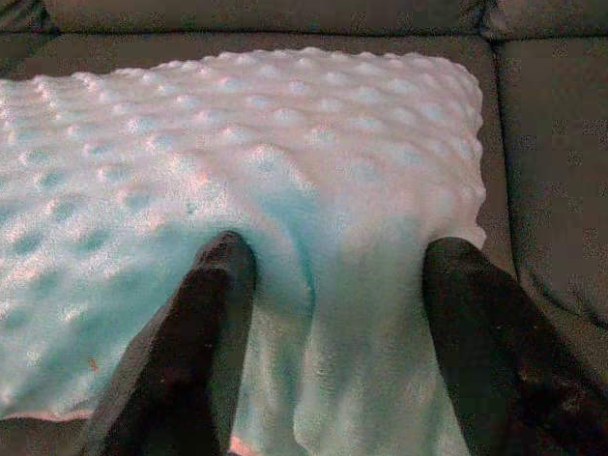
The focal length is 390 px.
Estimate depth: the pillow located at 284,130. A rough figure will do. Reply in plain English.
The camera is 13 centimetres from the pillow located at 284,130.

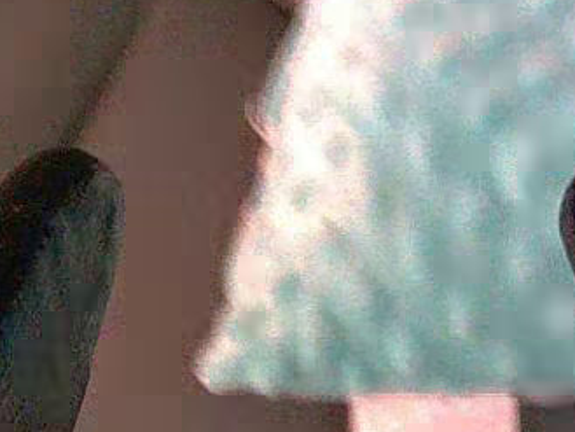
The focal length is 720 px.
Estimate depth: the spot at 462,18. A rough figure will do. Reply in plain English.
The camera is 17 centimetres from the spot at 462,18.

